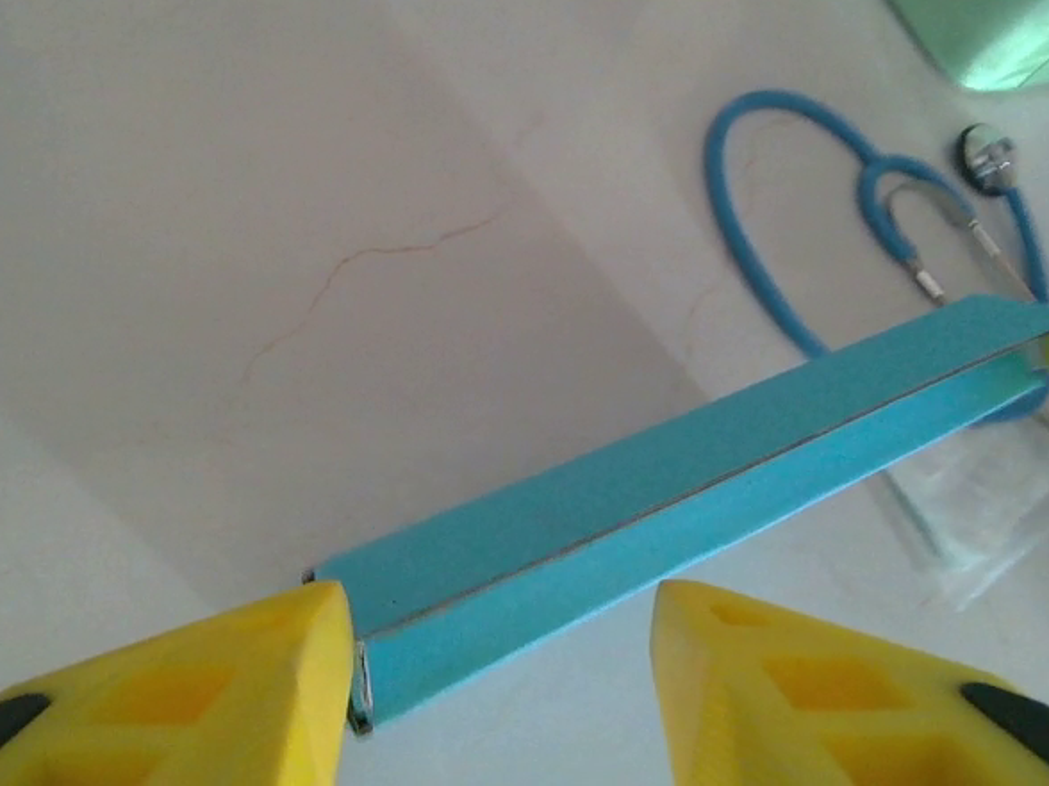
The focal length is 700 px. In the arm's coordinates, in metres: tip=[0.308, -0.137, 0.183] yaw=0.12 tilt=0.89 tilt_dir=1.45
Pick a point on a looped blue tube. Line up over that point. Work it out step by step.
Looped blue tube: at (755, 273)
Where the gripper would land: (458, 626)
Gap right in the picture ≈ 0.175 m
Gap up in the picture ≈ 0.164 m
Picture right, in the arm's axes = (cos(yaw), sin(yaw)) = (cos(0.12), sin(0.12)) = (0.993, 0.120)
Picture up, in the arm's axes = (-sin(yaw), cos(yaw)) = (-0.120, 0.993)
Move = gap right × picture right + gap up × picture up = 0.175 × (0.993, 0.120) + 0.164 × (-0.120, 0.993) = (0.154, 0.184) m
Target = tip + move = (0.308, -0.137) + (0.154, 0.184) = (0.462, 0.047) m
Length of the move = √(0.154² + 0.184²) = 0.240 m
Already lined up (within 0.02 m)? 0.240 ≥ 0.02, so no
